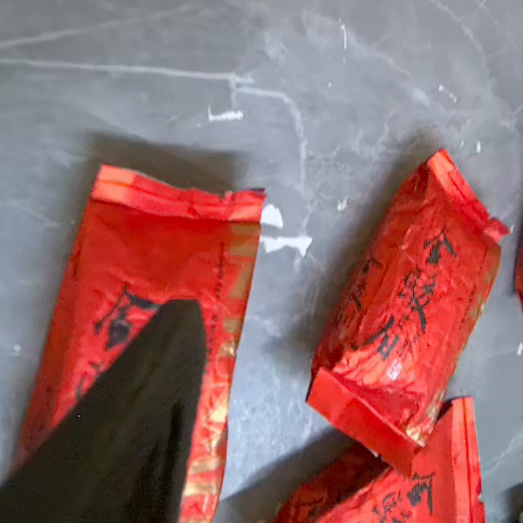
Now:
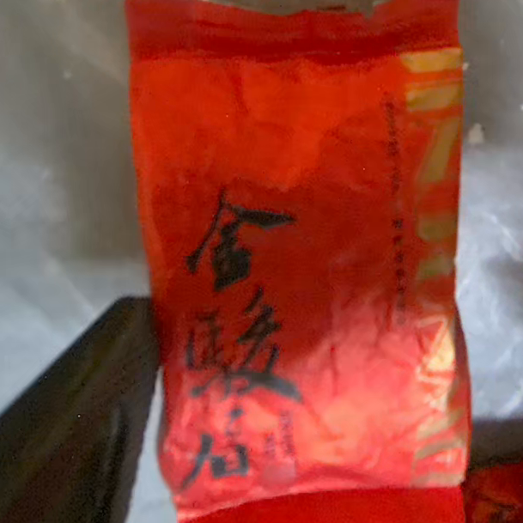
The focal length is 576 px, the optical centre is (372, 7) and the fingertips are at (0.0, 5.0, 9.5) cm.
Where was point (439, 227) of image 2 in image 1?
[235, 325]
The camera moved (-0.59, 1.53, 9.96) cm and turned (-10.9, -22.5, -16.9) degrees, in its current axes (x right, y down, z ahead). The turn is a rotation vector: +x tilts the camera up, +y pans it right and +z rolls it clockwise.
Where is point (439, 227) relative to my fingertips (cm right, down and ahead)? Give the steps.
In image 1: (235, 325)
Lens distortion: small, but non-square pixels can throw off triangulation
Depth by eye: about 9.2 cm
Right of the camera: about 1.1 cm
Down from the camera: about 3.3 cm
Offset = (right, down, depth) - fingertips = (1.1, 3.3, 9.2) - (0.0, 5.0, 9.5) = (1.1, -1.7, -0.3) cm
Between the fingers? maybe
